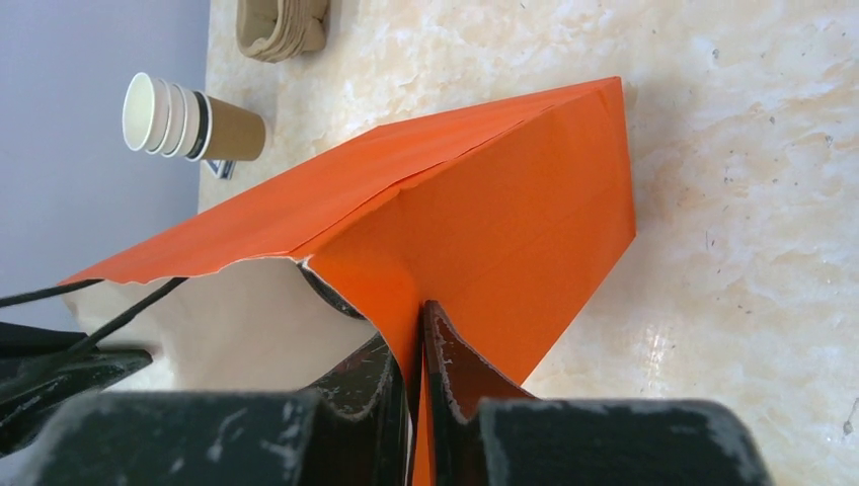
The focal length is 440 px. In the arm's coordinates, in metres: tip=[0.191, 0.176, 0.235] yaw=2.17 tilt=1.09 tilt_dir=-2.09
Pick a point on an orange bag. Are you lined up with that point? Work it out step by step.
Orange bag: at (463, 210)
Where the gripper would land if lowered vertically: (615, 287)
Gap right in the image ≈ 0.012 m (as if seen from straight overhead; perspective puts the point's pixel left of the landing spot)
Gap up in the image ≈ 0.033 m
Image right, in the arm's axes = (cos(yaw), sin(yaw)) = (cos(2.17), sin(2.17)) = (-0.564, 0.826)
Image up, in the arm's axes = (-sin(yaw), cos(yaw)) = (-0.826, -0.564)
Move = gap right × image right + gap up × image up = 0.012 × (-0.564, 0.826) + 0.033 × (-0.826, -0.564) = (-0.034, -0.009) m
Target = tip + move = (0.191, 0.176) + (-0.034, -0.009) = (0.157, 0.167) m
Length of the move = √((-0.034)² + (-0.009)²) = 0.035 m
Lined up (within 0.02 m)? 0.035 ≥ 0.02, so no
